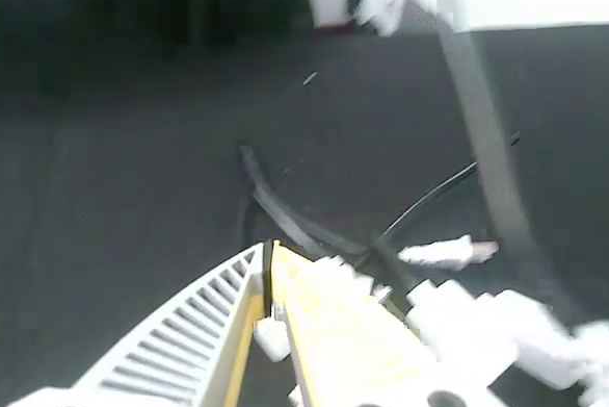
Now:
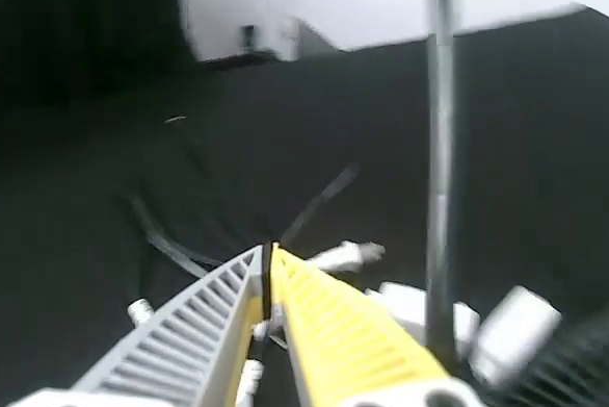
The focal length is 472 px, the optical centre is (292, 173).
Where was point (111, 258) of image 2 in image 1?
[220, 207]
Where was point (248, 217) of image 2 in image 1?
[356, 190]
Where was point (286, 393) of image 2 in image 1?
hidden
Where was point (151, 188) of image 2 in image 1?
[262, 145]
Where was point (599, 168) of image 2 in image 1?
out of view
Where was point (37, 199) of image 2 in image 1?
[156, 137]
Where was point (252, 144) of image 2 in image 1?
[365, 117]
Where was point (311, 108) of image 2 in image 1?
[430, 89]
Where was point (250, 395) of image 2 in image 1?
hidden
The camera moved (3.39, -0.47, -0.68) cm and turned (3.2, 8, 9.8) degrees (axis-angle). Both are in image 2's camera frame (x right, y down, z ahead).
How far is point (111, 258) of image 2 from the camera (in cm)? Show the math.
Same point in image 1: (220, 207)
Lens distortion: small
With the camera's turn undone = (220, 207) rotated by (-3.2, -8, -9.8) degrees = (160, 253)
Shift in x = 160 - 111 = 49 px
Pixels from centre = 160 - 292 = -132 px
Depth = (focal length · move right - pixels from centre · move ahead) / shift = (472 · 3.39 - (-132) · (-0.68)) / 49 = (1600.08 - 89.76) / 49 = 1510.32 / 49 = 30.8 cm
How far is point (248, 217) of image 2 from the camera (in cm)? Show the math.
Same point in image 1: (356, 190)
Lens distortion: small
With the camera's turn undone = (356, 190) rotated by (-3.2, -8, -9.8) degrees = (294, 211)
Shift in x = 294 - 248 = 46 px
Pixels from centre = 294 - 292 = 2 px
Depth = (focal length · move right - pixels from centre · move ahead) / shift = (472 · 3.39 - 2 · (-0.68)) / 46 = (1600.08 - (-1.36)) / 46 = 1601.44 / 46 = 34.8 cm
